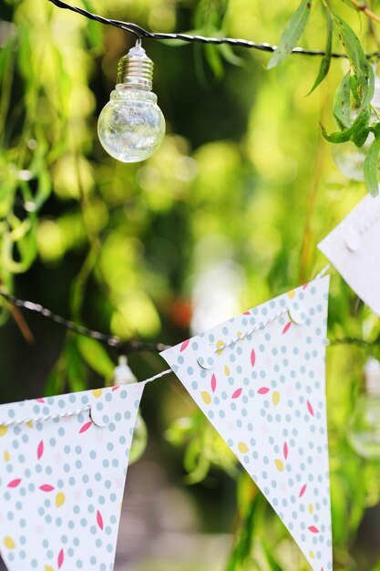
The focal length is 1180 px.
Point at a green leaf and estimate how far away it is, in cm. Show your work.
Location: (356, 62)
Edge pixels: (337, 15), (370, 101)
Span in pixels = sqrt((370 - 337)**2 + (101 - 15)**2) = 92 px
True span ~ 5.8 cm
Distance = focal length * true span / span in pixels = 1180 * 5.8 / 92 = 74.4 cm
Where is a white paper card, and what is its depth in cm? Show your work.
Location: (271, 406)
Edge pixels: (249, 313), (317, 570)
Span in pixels = sqrt((317 - 249)**2 + (570 - 313)**2) = 266 px
True span ~ 18.0 cm
Distance = focal length * true span / span in pixels = 1180 * 18.0 / 266 = 79.8 cm
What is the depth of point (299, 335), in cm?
81.8
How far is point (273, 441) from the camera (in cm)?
79.5
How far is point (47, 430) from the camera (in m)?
0.72
